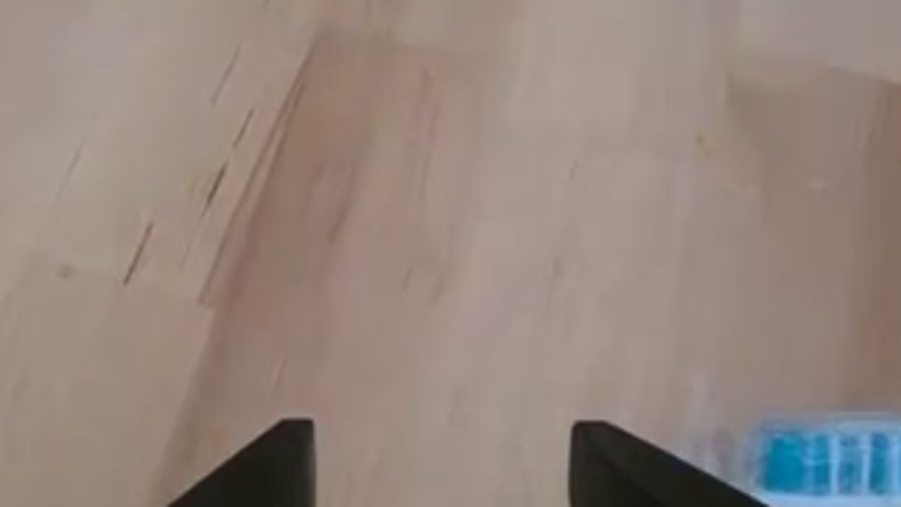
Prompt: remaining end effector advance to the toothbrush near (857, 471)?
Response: It's 1.7 in.

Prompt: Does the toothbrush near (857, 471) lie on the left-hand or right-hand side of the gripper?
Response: Pretty sure it's right.

